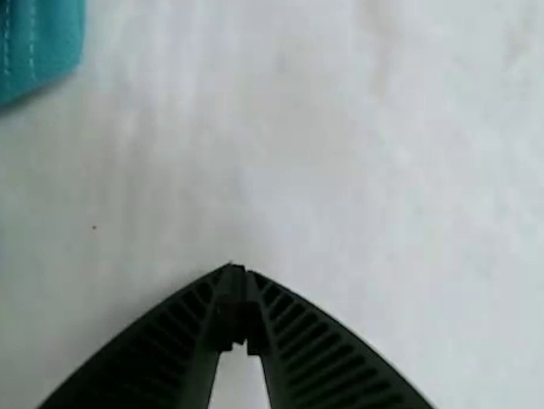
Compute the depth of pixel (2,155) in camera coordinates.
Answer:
5.3 in
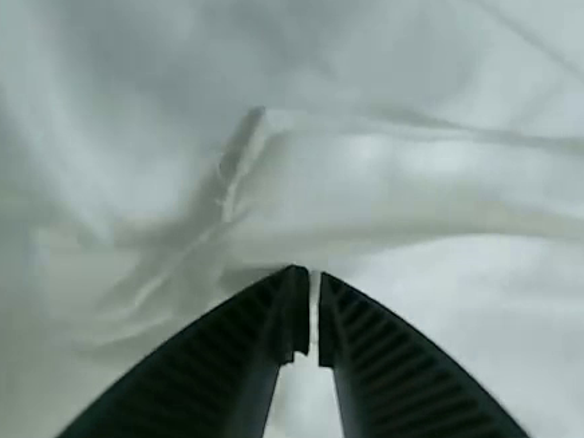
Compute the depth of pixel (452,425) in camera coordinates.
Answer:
3.4 in
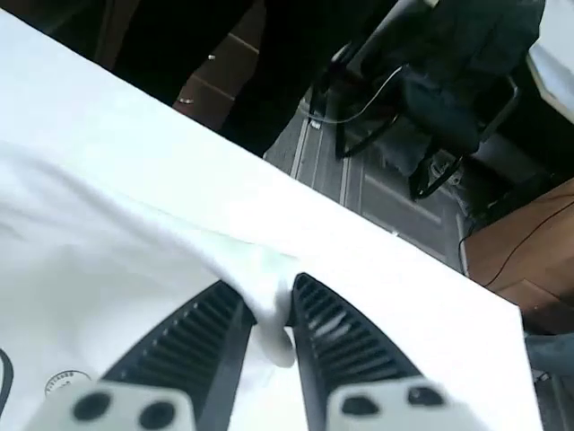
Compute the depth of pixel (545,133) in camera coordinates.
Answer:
74.3 in
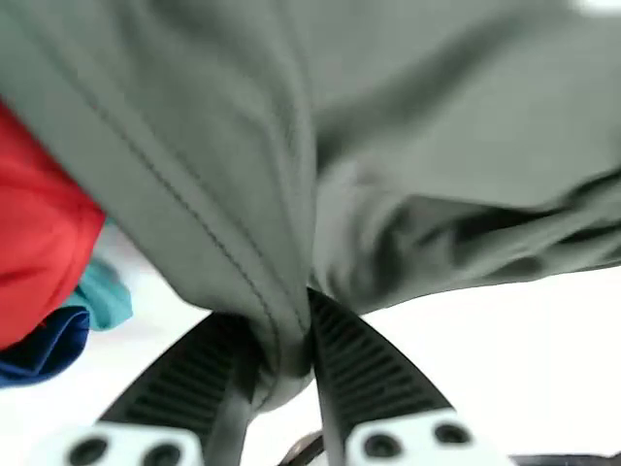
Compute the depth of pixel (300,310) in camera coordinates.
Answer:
4.5 in
